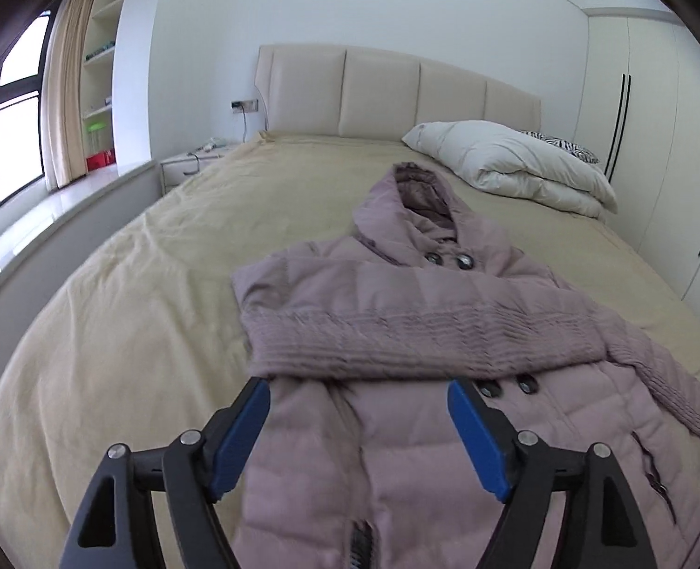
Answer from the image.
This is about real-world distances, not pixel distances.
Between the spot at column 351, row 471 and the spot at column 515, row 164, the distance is 101.3cm.
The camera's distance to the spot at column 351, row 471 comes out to 14.0cm.
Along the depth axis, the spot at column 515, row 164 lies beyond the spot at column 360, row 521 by 67.9cm.
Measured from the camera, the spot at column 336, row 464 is 14.2cm away.
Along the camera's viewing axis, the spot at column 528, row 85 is 132.4cm out.
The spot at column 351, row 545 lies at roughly 10.2cm from the camera.
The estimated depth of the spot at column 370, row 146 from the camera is 131.0cm.
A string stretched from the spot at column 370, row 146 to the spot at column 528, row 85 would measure 133.3cm.
